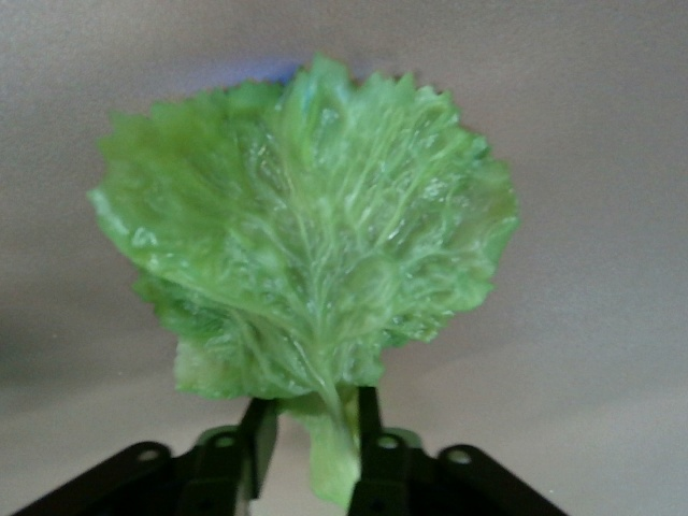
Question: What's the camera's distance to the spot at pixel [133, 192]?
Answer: ~9.6 cm

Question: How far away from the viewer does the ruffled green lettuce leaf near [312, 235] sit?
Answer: ~10.9 cm

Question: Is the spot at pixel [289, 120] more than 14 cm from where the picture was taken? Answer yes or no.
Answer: no

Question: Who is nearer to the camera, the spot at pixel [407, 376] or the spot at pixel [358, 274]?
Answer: the spot at pixel [358, 274]

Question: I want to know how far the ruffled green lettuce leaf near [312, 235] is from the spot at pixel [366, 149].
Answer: ~2.6 cm

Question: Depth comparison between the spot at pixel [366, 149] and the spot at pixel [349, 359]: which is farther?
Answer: the spot at pixel [349, 359]

